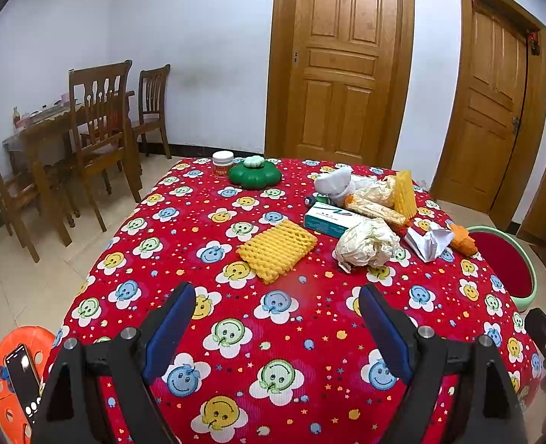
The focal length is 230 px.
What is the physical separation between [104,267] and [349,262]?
28.7 cm

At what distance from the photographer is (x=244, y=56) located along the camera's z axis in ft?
4.608

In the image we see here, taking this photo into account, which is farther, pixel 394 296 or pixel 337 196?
pixel 337 196

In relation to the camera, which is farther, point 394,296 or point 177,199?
point 177,199

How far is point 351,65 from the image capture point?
1.379m

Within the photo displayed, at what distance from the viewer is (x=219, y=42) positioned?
4.522 ft

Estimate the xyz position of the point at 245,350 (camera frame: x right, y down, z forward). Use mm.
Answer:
(-23, 104, 169)

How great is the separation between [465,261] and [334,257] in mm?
213

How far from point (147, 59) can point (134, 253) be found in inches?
91.43

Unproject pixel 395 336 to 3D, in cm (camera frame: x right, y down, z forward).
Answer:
(4.4, 4.1, 6.8)

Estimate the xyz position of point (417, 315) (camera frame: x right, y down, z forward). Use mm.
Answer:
(146, 96, 190)

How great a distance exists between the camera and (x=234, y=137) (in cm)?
181.6

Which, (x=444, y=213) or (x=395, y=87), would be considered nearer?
(x=444, y=213)

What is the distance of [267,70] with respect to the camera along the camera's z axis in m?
1.422

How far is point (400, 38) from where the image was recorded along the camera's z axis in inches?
38.66

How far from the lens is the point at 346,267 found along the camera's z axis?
0.239 metres

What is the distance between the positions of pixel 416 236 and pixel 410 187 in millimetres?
102

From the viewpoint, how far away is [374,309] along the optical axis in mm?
90

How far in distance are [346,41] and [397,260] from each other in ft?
5.794

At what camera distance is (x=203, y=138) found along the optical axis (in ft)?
6.241

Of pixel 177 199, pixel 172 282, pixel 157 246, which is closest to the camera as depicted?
pixel 172 282

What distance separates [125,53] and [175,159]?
1.393m

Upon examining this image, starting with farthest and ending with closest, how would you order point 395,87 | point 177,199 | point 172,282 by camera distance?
point 395,87 → point 177,199 → point 172,282
